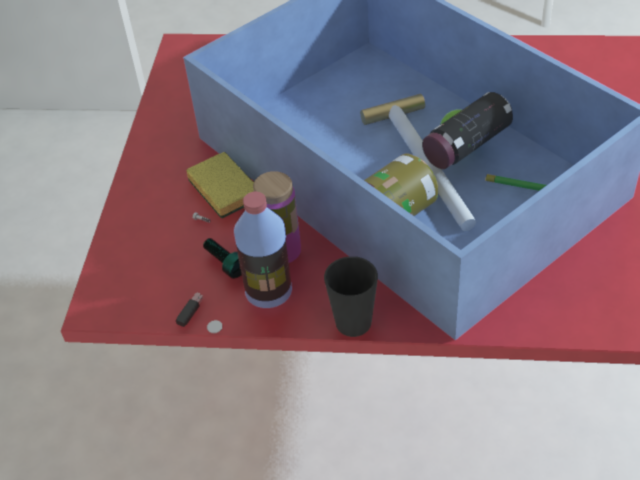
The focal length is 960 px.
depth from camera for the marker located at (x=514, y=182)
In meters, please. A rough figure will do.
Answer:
1.5
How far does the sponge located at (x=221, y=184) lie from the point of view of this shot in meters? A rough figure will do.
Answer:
1.5
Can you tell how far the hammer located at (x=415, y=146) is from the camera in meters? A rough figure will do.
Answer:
1.6
